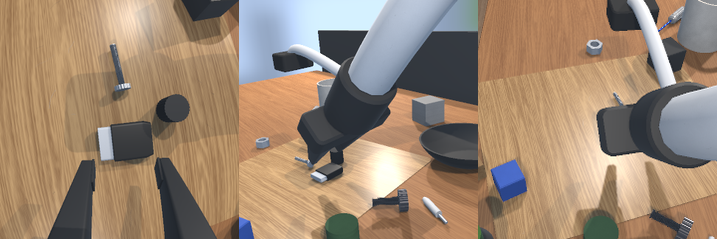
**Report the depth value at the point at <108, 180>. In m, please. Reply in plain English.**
The camera sees the point at <108, 180> at a depth of 0.177 m.

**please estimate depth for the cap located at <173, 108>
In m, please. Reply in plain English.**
From the lens, the cap located at <173, 108> is about 0.160 m away.

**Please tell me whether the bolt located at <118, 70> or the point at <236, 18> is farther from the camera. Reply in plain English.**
Comparing the bolt located at <118, 70> with the point at <236, 18>, the object at greater depth is the point at <236, 18>.

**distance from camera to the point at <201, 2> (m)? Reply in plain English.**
The depth of the point at <201, 2> is 0.161 m.

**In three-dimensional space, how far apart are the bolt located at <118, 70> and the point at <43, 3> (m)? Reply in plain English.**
The distance of the bolt located at <118, 70> from the point at <43, 3> is about 0.110 m.

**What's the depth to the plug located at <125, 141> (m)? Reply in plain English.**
In this image, the depth of the plug located at <125, 141> is roughly 0.168 m.

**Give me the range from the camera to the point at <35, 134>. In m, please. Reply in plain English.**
In this image, the depth of the point at <35, 134> is roughly 0.171 m.

